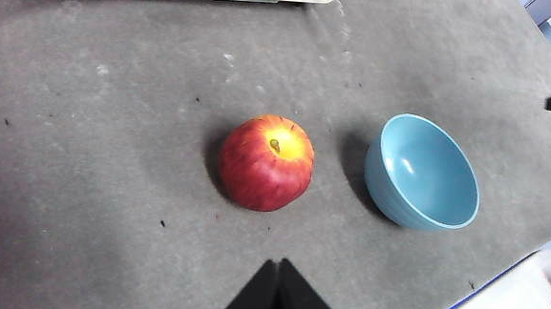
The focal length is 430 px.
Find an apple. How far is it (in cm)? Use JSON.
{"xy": [265, 164], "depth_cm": 31.6}
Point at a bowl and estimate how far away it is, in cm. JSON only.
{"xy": [422, 171], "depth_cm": 47.3}
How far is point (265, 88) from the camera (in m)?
0.44
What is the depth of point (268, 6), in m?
0.50
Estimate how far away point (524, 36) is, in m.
0.87
